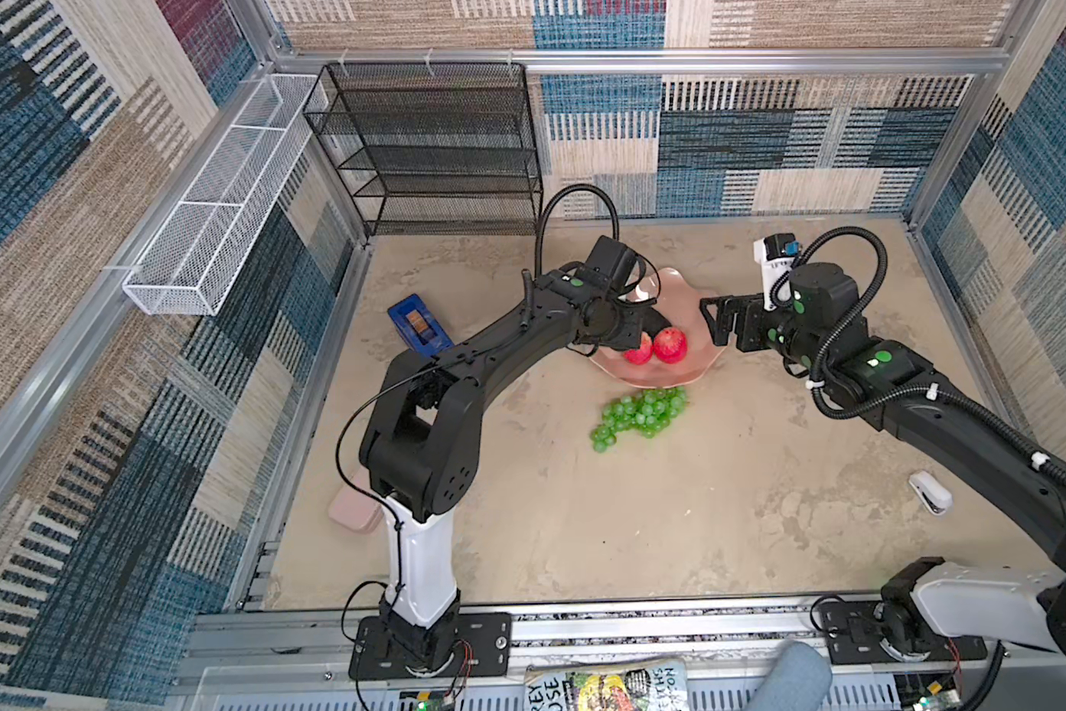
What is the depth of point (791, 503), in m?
0.868
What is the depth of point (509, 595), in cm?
79.1
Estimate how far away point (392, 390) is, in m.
0.498
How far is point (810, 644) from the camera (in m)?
0.741
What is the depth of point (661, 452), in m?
0.915
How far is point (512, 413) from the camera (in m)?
0.963
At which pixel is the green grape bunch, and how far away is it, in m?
(646, 412), 0.900 m
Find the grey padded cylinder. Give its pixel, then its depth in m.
(797, 682), 0.696 m
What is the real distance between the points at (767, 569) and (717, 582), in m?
0.074
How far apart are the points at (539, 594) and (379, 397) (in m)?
0.431
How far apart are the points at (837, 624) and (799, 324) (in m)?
0.426
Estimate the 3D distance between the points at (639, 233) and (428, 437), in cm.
78.3
